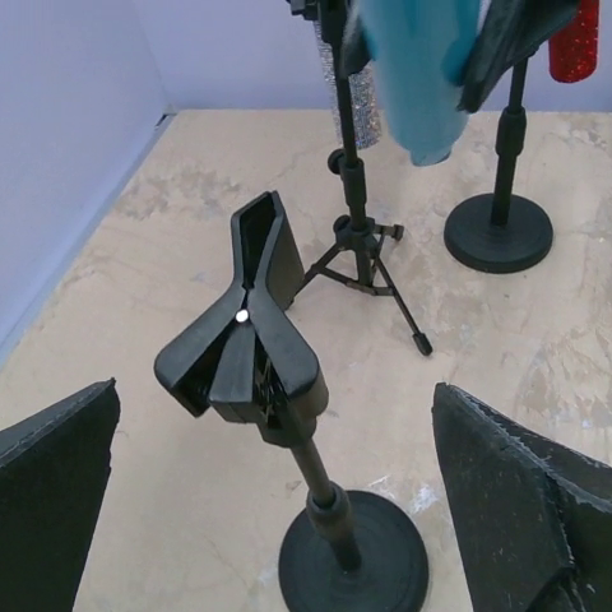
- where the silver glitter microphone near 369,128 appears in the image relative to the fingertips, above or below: above
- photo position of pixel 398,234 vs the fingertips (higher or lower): higher
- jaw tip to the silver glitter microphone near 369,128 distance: 37.0 centimetres
